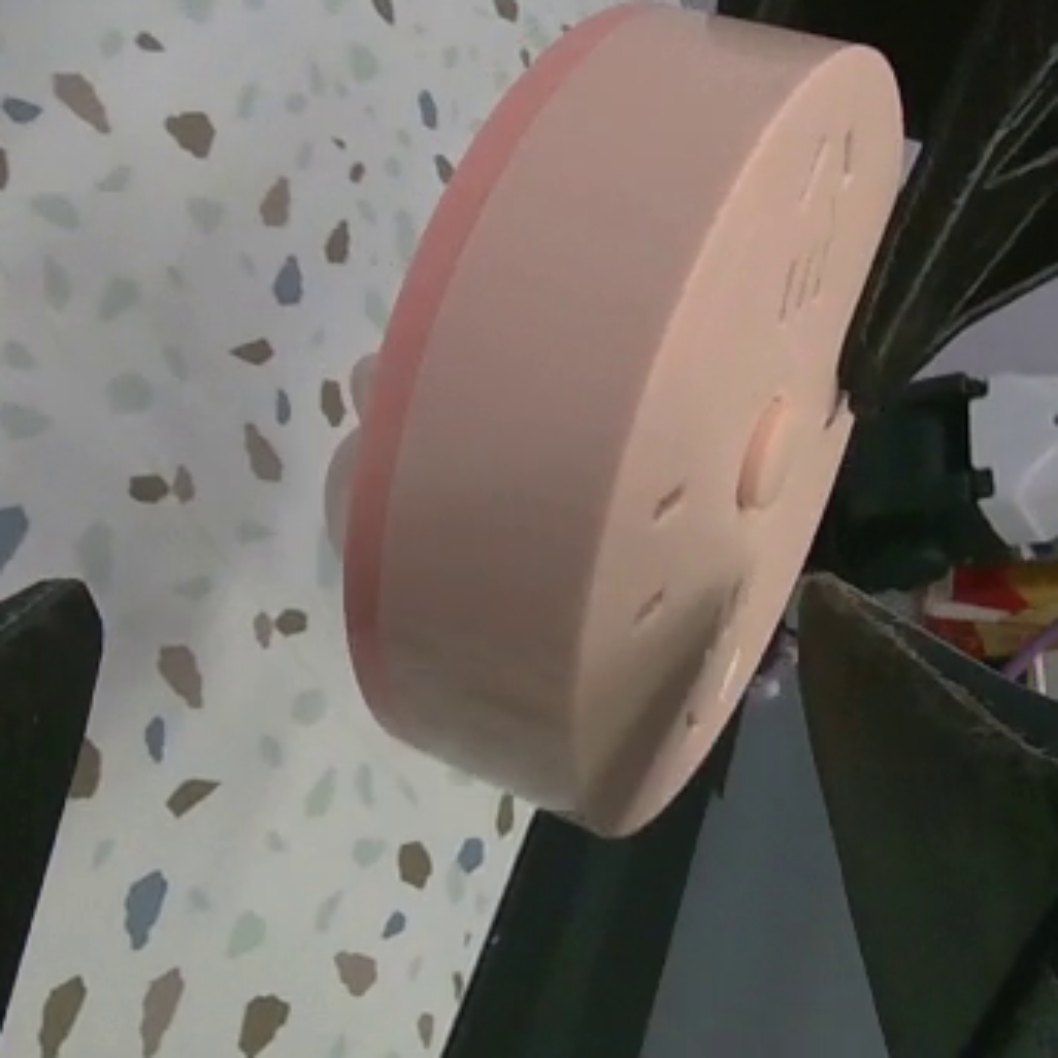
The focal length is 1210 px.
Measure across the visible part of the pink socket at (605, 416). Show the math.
Physical span: about 8.6 cm
Edge pixels: (474, 772), (750, 27)
Span in pixels = sqrt((750 - 474)^2 + (772 - 27)^2) = 794 px
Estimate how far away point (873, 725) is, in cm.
11.8
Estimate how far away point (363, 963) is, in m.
0.373
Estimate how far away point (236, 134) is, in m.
0.385
